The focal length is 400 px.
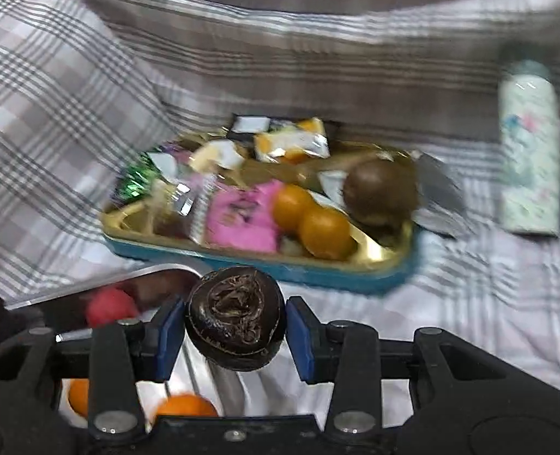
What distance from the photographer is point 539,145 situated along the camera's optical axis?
1.045ft

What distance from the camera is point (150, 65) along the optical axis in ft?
1.600

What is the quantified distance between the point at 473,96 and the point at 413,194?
169 mm

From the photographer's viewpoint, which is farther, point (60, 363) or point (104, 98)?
point (104, 98)

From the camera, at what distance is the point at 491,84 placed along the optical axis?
1.266ft

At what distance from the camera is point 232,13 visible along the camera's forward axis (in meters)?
0.391

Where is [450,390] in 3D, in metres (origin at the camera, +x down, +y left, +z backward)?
(0.030, -0.031, -0.065)

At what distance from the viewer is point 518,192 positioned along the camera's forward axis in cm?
33.0

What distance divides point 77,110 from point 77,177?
0.080m

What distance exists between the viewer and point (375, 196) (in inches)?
12.97

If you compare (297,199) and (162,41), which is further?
(162,41)

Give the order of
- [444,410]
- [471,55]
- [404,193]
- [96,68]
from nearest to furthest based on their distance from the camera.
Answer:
[444,410], [404,193], [471,55], [96,68]

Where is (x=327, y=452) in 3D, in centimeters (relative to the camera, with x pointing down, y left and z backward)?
(3.3, -0.8, -5.3)

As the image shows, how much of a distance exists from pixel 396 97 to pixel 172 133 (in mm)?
283

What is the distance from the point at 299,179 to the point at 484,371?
327 millimetres

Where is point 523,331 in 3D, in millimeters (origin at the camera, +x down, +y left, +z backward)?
(78, -182, -257)

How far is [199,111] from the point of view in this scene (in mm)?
503

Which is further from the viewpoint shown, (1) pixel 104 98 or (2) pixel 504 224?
(1) pixel 104 98

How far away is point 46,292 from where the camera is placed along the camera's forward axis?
0.297 meters

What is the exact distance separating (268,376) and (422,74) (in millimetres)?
353

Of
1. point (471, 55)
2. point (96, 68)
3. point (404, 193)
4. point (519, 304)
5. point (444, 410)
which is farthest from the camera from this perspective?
point (96, 68)

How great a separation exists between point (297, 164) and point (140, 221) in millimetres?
166

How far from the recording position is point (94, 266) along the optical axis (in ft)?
1.210
